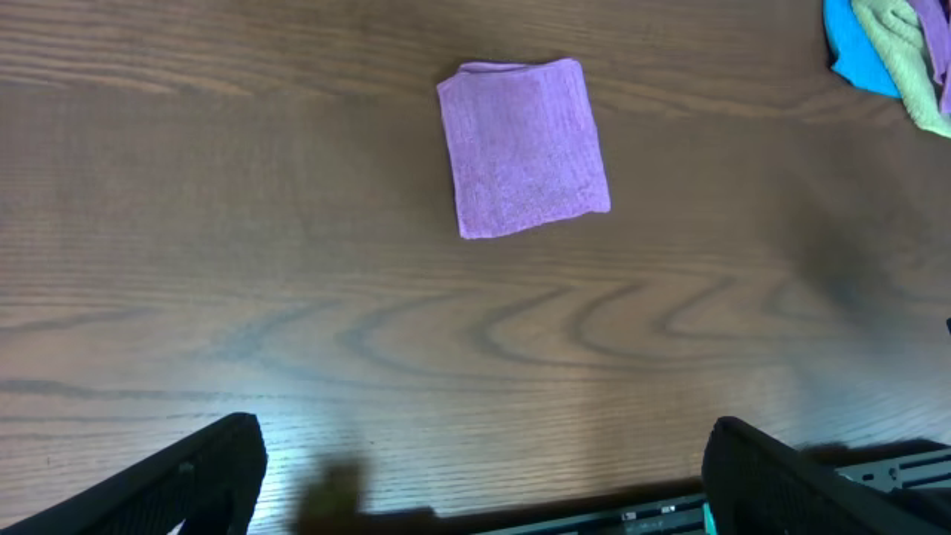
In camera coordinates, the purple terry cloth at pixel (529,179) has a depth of 17.7 in.
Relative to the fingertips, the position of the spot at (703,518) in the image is lower.
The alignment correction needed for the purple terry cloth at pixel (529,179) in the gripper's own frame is 1.8 in to the right and 2.0 in down.
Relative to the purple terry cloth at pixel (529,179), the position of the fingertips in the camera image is lower.
